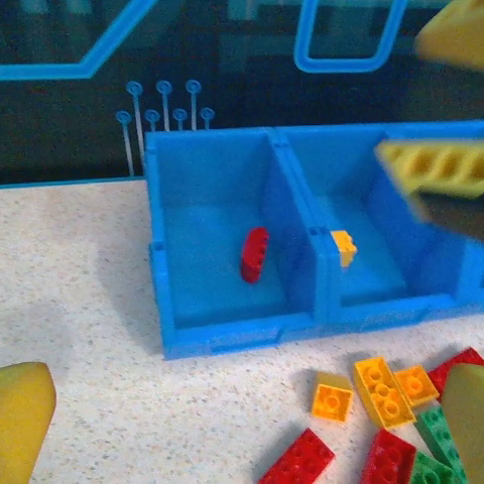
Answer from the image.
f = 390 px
- How wide does the hand have to open to take the yellow lego at (378, 390)? No need to be exact.
- Around 4 cm across.
- the yellow brick at (418, 390), width
No need to be exact.
- I'd estimate 3 cm.
- How much distance lies between the red lego at (305, 461) and the yellow brick at (418, 390), point to point? No need to be exact.
- About 13 cm.
